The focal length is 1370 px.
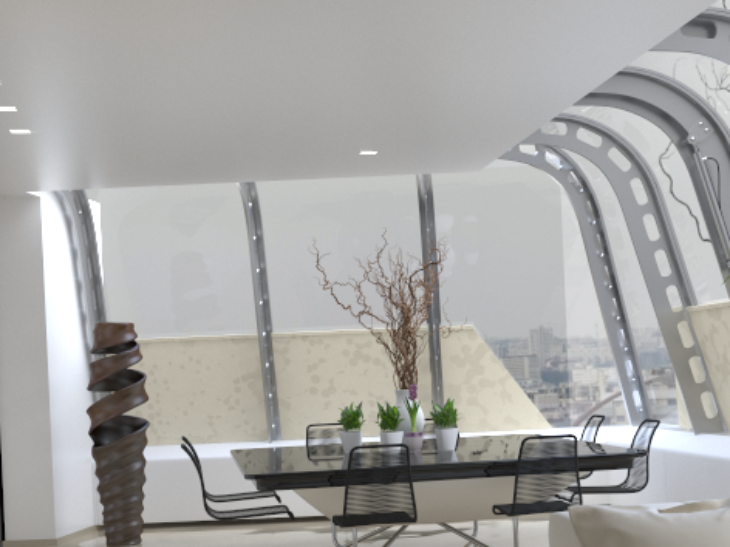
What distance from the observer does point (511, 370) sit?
41.4 ft

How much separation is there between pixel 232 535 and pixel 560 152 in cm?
429

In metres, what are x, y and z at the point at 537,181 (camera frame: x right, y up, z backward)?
(1.53, 0.82, -12.14)

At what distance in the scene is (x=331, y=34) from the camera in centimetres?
652

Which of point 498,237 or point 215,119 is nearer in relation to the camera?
point 215,119

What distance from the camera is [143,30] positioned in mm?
6378

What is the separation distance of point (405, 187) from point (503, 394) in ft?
6.94

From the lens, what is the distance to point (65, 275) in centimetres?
1230

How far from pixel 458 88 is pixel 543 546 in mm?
3730

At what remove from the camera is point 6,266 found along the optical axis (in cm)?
1183

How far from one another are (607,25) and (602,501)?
6.53 metres

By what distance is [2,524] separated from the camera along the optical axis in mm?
11674

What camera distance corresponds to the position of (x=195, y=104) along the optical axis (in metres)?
8.08

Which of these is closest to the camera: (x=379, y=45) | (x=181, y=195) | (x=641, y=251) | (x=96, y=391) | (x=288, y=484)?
(x=379, y=45)

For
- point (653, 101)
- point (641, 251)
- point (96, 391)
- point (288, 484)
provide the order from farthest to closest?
point (96, 391) > point (641, 251) > point (653, 101) > point (288, 484)

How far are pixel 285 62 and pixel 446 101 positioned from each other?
4.56ft

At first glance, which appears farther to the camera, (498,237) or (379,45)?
(498,237)

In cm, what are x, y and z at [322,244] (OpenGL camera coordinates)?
(-37, 25, -1255)

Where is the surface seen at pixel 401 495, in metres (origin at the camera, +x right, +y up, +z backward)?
(0.23, -1.40, -8.60)

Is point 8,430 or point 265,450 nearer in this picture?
point 265,450

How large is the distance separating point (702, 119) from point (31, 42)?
14.8 ft

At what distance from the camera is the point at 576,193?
11994 mm

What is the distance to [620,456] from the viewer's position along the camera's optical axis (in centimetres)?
834
